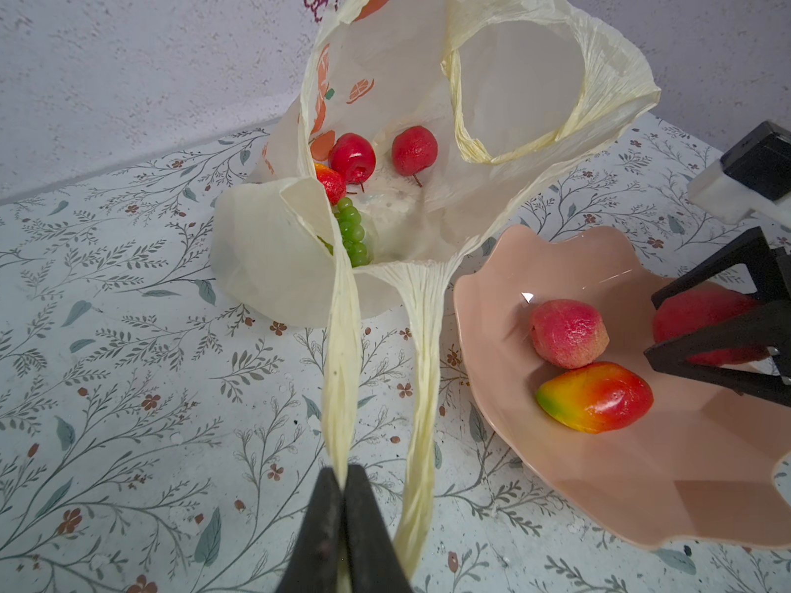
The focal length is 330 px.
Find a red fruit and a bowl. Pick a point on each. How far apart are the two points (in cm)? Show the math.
Red fruit: pixel (351, 153), depth: about 40.3 cm
Bowl: pixel (668, 478), depth: about 24.2 cm
Difference across the image: about 36.6 cm
Depth difference = 40.3 - 24.2 = 16.1 cm
Straight-line distance = sqrt(difference across the image^2 + depth difference^2) = sqrt(36.6^2 + 16.1^2) = 40.0 cm
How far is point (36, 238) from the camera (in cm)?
38.4
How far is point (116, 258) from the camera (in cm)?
37.1
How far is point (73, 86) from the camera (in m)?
0.40
